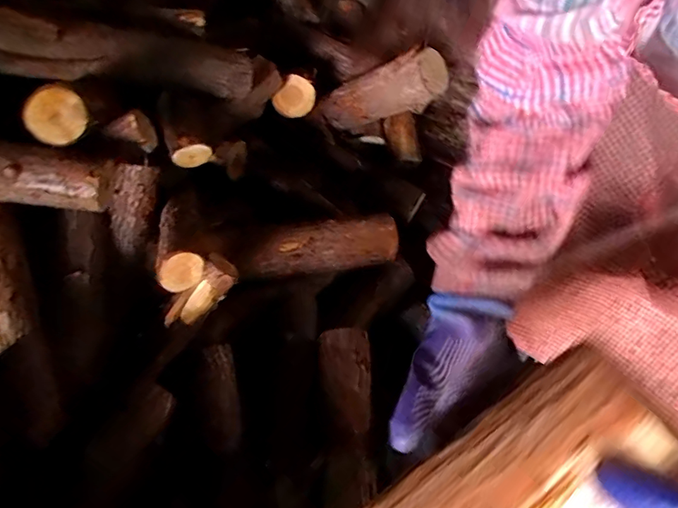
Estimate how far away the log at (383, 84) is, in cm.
120.7
